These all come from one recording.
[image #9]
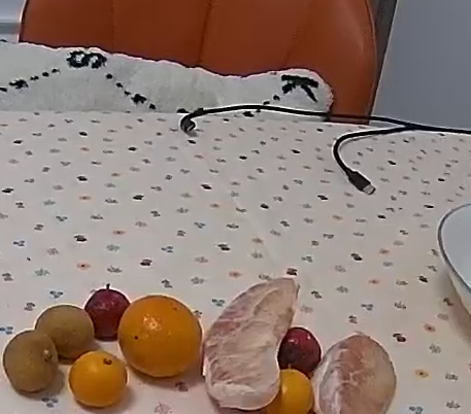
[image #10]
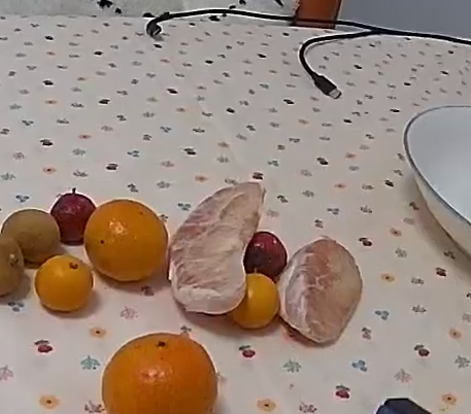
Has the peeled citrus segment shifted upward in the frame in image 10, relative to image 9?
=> Yes
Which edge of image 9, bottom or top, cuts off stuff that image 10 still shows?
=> Bottom
